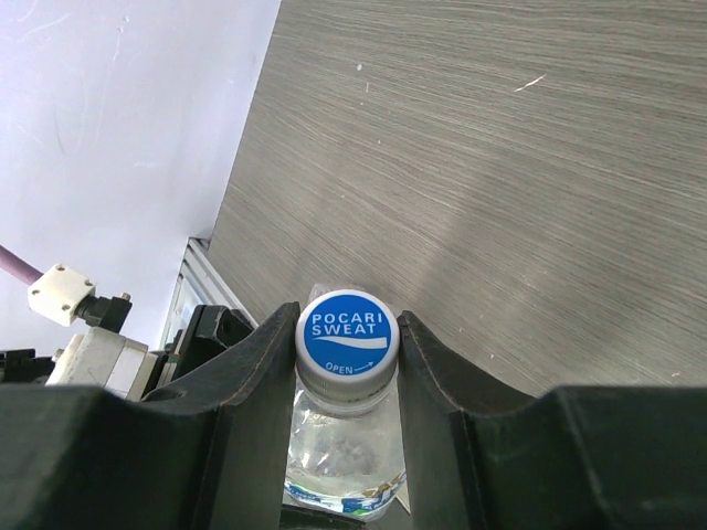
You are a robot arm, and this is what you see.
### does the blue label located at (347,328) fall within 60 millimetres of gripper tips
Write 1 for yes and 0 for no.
1

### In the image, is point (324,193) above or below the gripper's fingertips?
In the image, point (324,193) is above the gripper's fingertips.

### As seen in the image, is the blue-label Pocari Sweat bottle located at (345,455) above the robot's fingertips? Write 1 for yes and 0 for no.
0.

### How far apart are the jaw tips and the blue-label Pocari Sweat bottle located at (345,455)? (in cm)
The gap is 5.0 centimetres.

